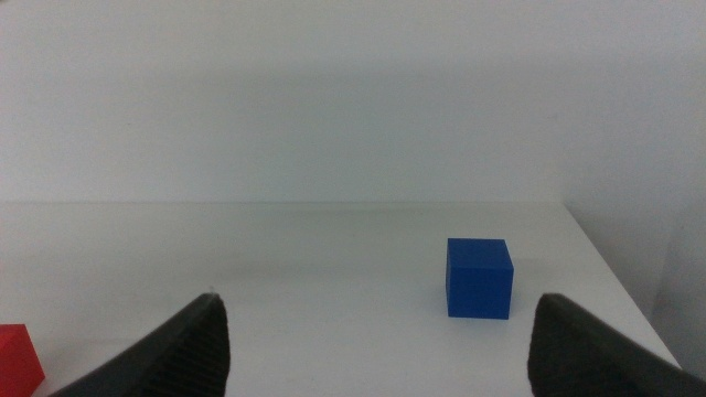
Seen from the camera, to align the gripper with the red cube at (x=20, y=368), should I move the gripper left or right?
Answer: left
To drag a cursor across this photo from the blue cube at (x=479, y=264) to the red cube at (x=20, y=368), which way would you move the mouse, right or left?
Answer: left
